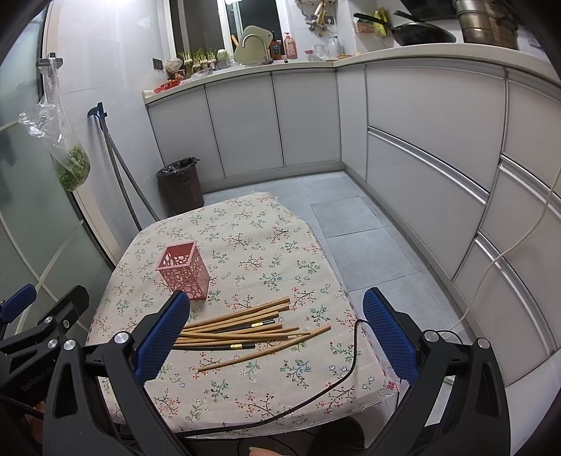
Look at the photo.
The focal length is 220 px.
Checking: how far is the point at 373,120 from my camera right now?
0.847 meters.
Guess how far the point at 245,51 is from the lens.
1.165 meters.
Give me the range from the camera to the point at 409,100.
0.552 meters.
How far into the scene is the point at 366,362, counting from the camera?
0.274 meters.
